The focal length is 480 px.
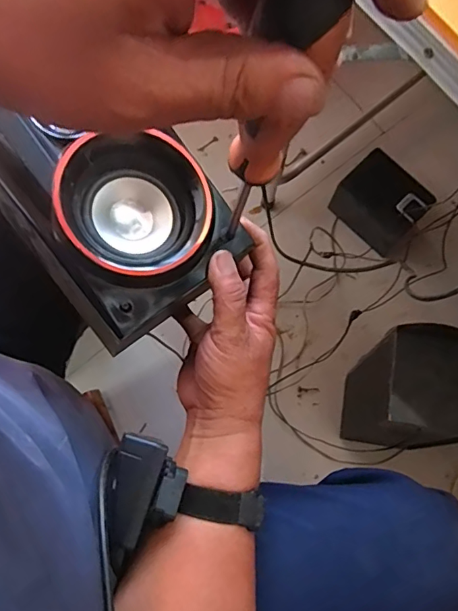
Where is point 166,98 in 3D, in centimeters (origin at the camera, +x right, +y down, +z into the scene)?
(-1.9, -6.2, 15.3)

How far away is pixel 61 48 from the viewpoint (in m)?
0.142

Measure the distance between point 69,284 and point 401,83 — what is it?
0.789 metres

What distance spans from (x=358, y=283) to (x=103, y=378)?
1.583ft

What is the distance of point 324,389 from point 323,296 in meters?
0.164

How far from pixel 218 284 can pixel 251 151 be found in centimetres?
11.3

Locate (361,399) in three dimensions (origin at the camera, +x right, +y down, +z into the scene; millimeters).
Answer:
(223, 160, 801)

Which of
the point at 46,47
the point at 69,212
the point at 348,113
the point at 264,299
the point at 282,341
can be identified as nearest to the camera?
the point at 46,47

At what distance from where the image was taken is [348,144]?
0.951 m

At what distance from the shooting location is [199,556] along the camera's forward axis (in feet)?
0.977

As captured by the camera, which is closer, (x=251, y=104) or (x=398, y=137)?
(x=251, y=104)

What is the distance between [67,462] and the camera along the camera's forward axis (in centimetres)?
28.7

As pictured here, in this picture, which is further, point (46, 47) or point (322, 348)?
point (322, 348)

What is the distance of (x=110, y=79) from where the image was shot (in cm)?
14.7

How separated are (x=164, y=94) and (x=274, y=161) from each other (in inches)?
3.84

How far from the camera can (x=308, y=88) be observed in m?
0.159

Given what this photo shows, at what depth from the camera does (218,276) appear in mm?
331

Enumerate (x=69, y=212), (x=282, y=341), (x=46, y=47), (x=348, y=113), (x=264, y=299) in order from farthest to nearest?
(x=348, y=113), (x=282, y=341), (x=264, y=299), (x=69, y=212), (x=46, y=47)

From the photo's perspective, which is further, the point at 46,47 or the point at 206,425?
the point at 206,425

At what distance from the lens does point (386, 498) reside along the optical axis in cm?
35.6

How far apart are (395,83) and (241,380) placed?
0.797 m

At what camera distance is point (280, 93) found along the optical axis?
16.0 cm

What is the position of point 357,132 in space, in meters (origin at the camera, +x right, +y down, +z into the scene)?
(0.244, -0.325, 0.954)
